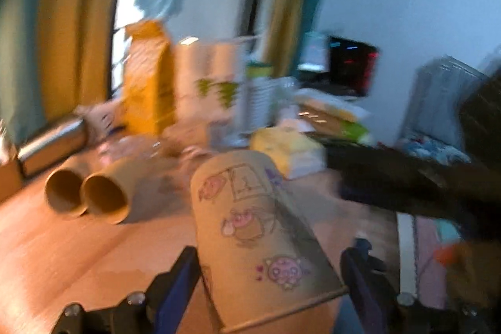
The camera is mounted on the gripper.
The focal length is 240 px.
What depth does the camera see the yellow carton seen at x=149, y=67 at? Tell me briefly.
0.396 metres, roughly.
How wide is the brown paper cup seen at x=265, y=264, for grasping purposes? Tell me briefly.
Approximately 0.050 metres.
